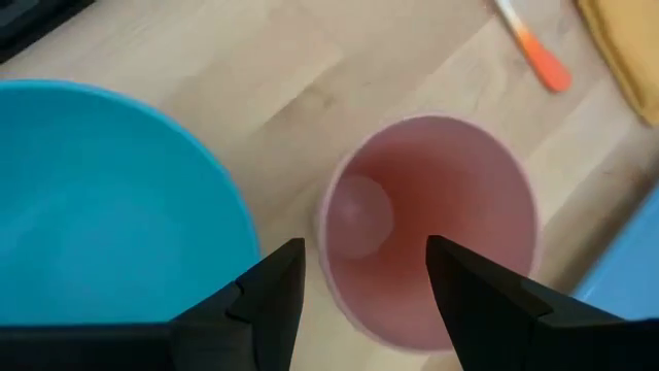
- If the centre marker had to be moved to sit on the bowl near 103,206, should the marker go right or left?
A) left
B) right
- A) left
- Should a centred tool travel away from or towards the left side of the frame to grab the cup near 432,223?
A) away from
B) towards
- A) away from
